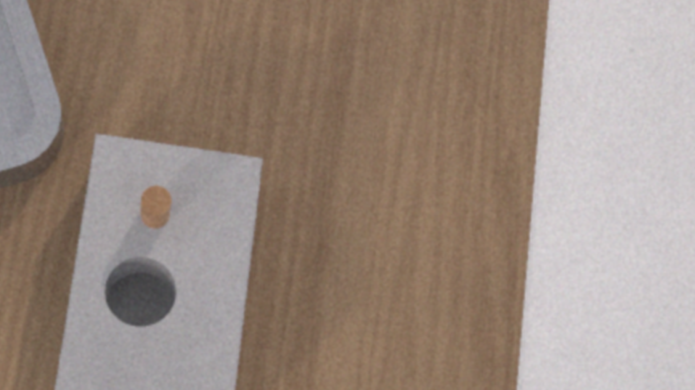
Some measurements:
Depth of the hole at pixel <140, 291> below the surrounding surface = 0.021 m
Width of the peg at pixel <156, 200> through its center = 0.009 m
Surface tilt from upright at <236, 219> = 90°
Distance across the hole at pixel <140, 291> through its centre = 0.022 m
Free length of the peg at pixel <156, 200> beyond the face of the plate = 0.015 m
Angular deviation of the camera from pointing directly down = 21°
